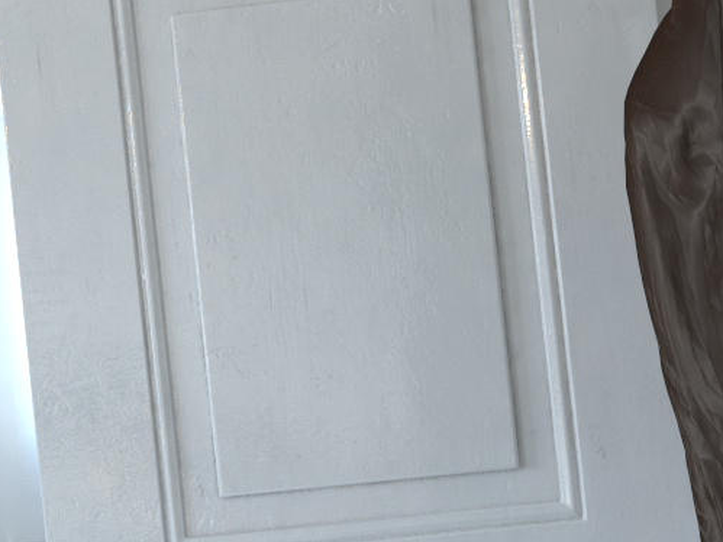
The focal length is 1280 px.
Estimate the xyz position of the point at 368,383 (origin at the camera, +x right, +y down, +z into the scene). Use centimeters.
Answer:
(1, 11, 129)

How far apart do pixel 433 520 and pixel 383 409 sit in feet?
0.40

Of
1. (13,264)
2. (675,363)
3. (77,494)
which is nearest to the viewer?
(675,363)

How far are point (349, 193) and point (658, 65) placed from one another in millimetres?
393

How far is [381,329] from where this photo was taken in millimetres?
1289

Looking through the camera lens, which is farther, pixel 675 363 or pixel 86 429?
pixel 86 429

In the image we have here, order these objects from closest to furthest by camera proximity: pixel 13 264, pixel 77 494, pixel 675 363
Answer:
pixel 675 363, pixel 77 494, pixel 13 264

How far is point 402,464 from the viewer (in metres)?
1.28

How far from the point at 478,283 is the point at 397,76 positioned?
0.22 metres

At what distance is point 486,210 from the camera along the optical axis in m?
1.29

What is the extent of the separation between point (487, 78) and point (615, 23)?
5.3 inches

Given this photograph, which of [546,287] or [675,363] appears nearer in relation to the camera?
[675,363]

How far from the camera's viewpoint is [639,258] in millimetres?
999

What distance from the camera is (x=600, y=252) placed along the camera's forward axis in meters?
1.29

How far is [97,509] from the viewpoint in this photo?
1.28m

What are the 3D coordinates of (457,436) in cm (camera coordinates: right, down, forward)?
(10, 17, 128)

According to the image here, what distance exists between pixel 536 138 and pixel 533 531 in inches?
15.4

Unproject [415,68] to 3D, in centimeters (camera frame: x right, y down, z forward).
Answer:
(5, -20, 130)

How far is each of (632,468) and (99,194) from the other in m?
0.60

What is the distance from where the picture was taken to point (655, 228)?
39.1 inches

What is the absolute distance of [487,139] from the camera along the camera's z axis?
1305mm

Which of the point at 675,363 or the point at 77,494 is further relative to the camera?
the point at 77,494

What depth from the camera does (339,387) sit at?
1.29 metres
